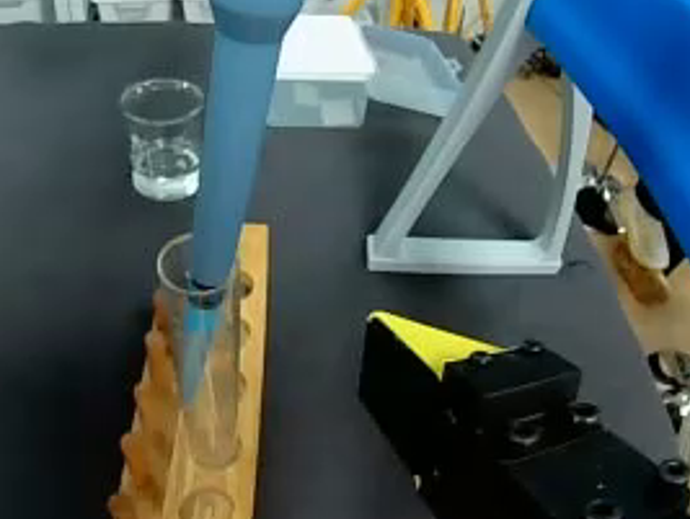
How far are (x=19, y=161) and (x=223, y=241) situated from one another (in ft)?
1.382

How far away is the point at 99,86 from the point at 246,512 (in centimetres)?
49.5

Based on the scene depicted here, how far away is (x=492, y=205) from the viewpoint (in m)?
0.484

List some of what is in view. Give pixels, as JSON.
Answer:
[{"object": "test tube", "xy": [213, 391]}]

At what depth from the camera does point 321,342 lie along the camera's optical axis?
0.364 metres

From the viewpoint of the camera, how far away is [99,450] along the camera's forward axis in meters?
0.282

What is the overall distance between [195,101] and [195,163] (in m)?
0.051

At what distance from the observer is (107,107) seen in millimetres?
505

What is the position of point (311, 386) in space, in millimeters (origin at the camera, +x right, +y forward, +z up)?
(-18, 341, -80)

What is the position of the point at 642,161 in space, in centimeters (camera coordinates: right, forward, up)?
(11.8, 18.8, 2.8)

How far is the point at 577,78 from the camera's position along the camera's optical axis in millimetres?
232

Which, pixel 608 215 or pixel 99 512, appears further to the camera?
pixel 608 215

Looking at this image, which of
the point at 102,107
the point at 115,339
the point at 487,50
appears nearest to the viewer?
the point at 487,50

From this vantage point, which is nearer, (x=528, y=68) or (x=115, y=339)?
(x=115, y=339)

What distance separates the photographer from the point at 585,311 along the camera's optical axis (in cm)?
41.4

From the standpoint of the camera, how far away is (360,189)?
0.475 metres

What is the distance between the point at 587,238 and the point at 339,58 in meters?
0.295

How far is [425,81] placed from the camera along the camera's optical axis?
22.52 inches
